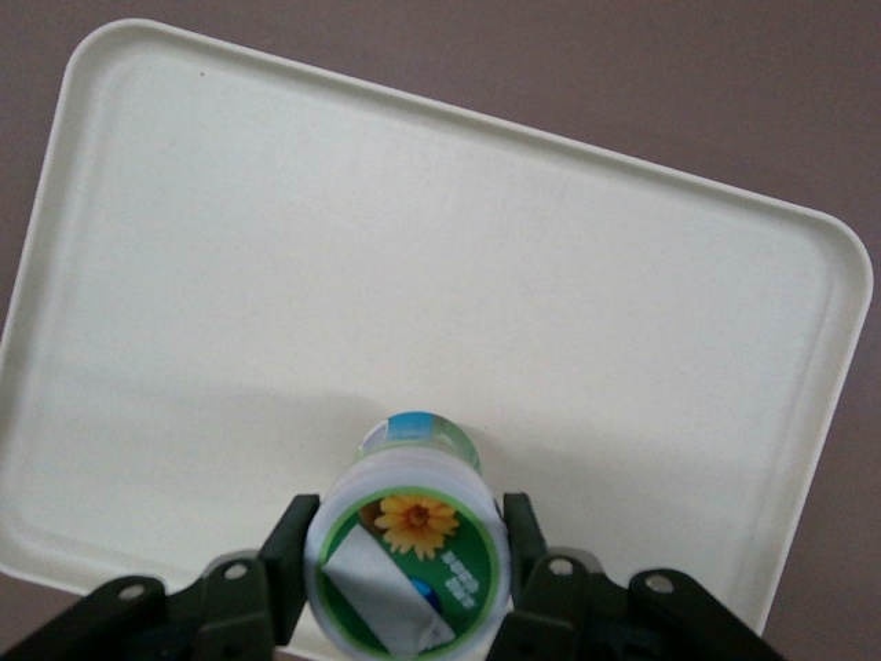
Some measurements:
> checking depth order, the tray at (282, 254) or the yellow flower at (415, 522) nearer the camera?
yellow flower
